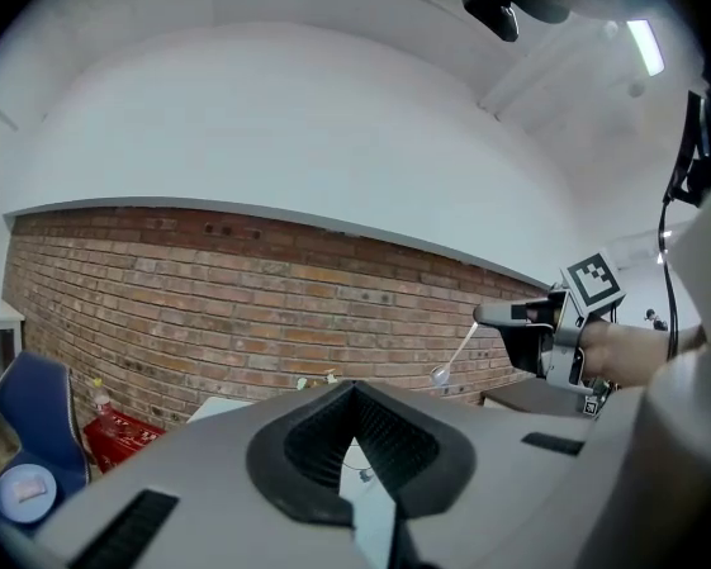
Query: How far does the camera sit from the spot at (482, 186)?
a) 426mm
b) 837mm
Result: b) 837mm
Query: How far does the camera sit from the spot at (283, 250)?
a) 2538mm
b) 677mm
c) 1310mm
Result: b) 677mm
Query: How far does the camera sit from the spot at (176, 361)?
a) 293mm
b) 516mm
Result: b) 516mm
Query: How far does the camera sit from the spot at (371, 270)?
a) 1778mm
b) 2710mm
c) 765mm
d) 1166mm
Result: c) 765mm
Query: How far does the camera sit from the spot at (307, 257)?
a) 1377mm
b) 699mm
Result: b) 699mm
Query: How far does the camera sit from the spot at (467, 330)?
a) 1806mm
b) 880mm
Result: b) 880mm
